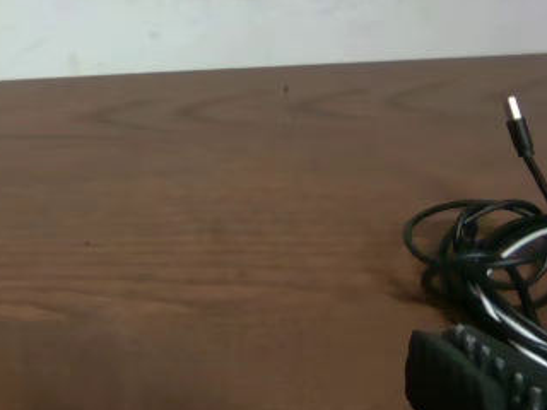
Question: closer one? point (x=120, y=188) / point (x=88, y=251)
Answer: point (x=88, y=251)

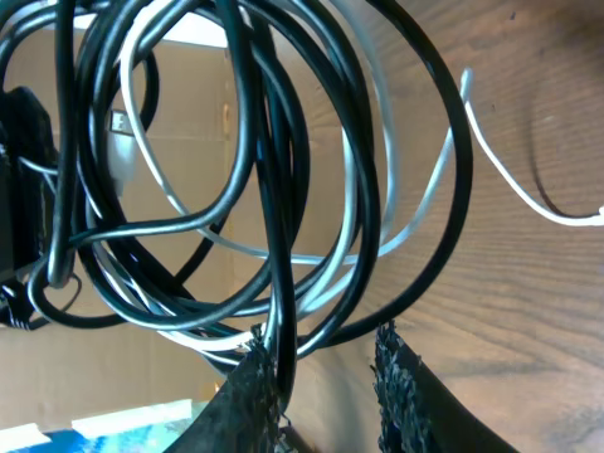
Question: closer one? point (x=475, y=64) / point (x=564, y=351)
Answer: point (x=564, y=351)

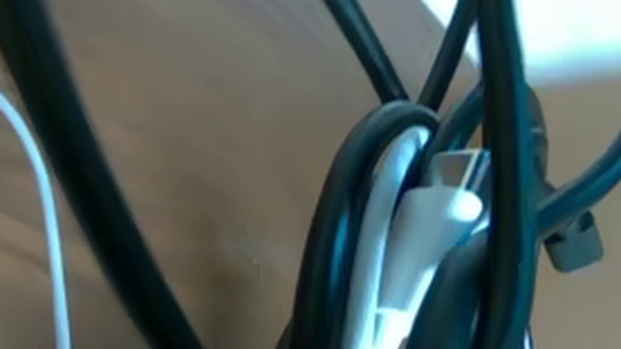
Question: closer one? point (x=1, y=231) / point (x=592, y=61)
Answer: point (x=1, y=231)

